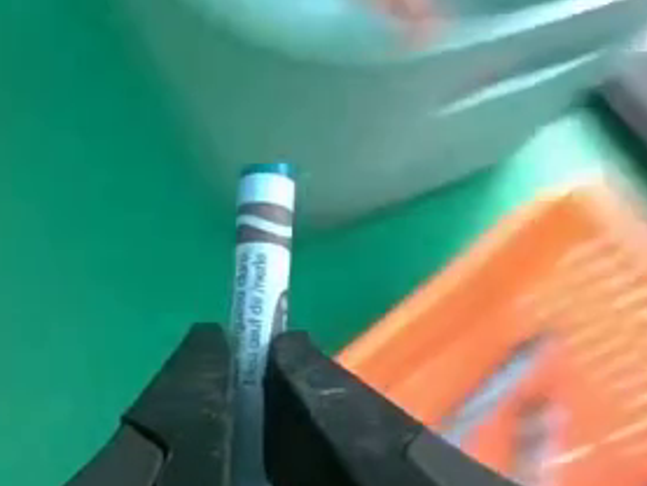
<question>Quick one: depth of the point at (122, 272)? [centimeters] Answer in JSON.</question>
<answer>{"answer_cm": 26.8}</answer>
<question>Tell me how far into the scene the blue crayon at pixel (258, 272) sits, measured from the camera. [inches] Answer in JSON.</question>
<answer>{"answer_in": 4.1}</answer>
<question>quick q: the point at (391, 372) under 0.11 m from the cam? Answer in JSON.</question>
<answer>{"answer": false}</answer>
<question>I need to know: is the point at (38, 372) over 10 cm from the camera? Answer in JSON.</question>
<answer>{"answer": true}</answer>
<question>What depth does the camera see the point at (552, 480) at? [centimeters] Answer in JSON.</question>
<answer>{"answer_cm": 26.5}</answer>
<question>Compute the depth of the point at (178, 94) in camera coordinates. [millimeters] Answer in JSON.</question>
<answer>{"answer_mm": 276}</answer>
